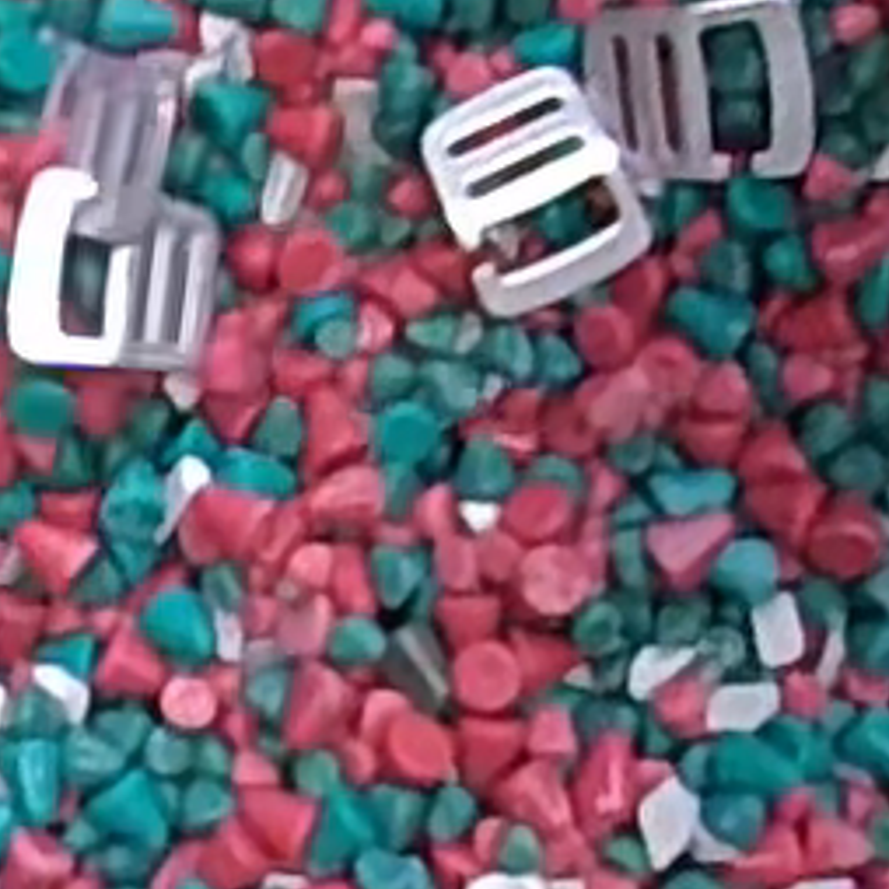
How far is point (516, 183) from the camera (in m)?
0.47
